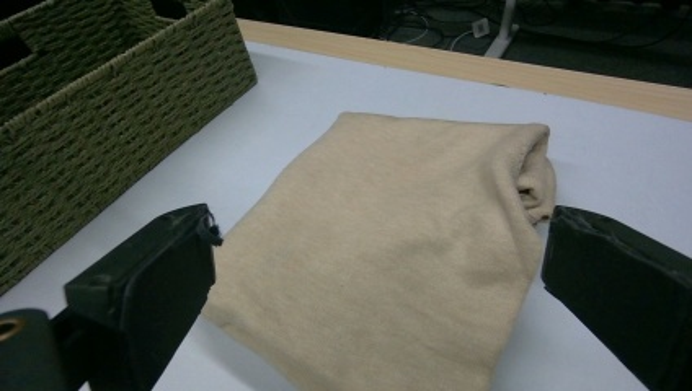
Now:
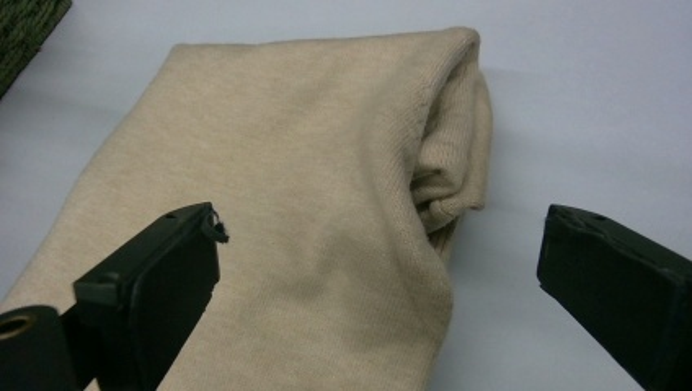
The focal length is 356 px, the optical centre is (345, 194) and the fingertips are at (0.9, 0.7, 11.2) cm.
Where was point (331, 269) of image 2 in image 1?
[459, 235]
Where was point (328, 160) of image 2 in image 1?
[455, 181]
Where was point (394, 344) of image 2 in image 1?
[499, 283]
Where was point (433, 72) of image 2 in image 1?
[526, 139]
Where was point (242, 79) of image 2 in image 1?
[396, 133]
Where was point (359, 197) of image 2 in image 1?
[479, 198]
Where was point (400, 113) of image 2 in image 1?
[509, 154]
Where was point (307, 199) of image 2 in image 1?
[443, 198]
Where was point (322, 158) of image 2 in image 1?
[450, 180]
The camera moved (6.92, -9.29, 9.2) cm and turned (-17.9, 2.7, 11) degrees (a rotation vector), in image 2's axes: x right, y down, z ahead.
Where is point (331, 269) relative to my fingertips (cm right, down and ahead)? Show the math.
Match in image 1: (459, 235)
Lens distortion: small
Without the rotation = (459, 235) rotated by (17.9, -2.7, -11) degrees = (438, 102)
Shift in y = 102 − 269 = -167 px
Pixels from centre = 102 − 194 = -92 px
Depth = (focal length × move down − pixels from centre × move ahead) / shift = (356 × (-9.29) − (-92) × 9.2) / (-167) = (-3307.24 − (-846.4)) / (-167) = -2460.84 / (-167) = 14.7 cm
Right of the camera = (x − centre x) × depth / focal length = (331 − 345) × 14.7 / 356 = -0.6 cm
Down from the camera = (y − centre y) × depth / focal length = (269 − 194) × 14.7 / 356 = 3.1 cm
From the fingertips = (right, down, depth) − fingertips = (-0.6, 3.1, 14.7) − (0.9, 0.7, 11.2) = (-1.5, 2.4, 3.5) cm
Between the fingers? no
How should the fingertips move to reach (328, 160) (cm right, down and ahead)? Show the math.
Match in image 1: (455, 181)
Lens distortion: small
Without the rotation = (455, 181) rotated by (17.9, -2.7, -11) degrees = (428, 45)
Shift in y = 45 − 160 = -115 px
Pixels from centre = 45 − 194 = -149 px
Depth = (focal length × move down − pixels from centre × move ahead) / shift = (356 × (-9.29) − (-149) × 9.2) / (-115) = (-3307.24 − (-1370.8)) / (-115) = -1936.44 / (-115) = 16.8 cm
Right of the camera = (x − centre x) × depth / focal length = (328 − 345) × 16.8 / 356 = -0.8 cm
Down from the camera = (y − centre y) × depth / focal length = (160 − 194) × 16.8 / 356 = -1.6 cm
From the fingertips = (right, down, depth) − fingertips = (-0.8, -1.6, 16.8) − (0.9, 0.7, 11.2) = (-1.7, -2.3, 5.6) cm
Between the fingers? no
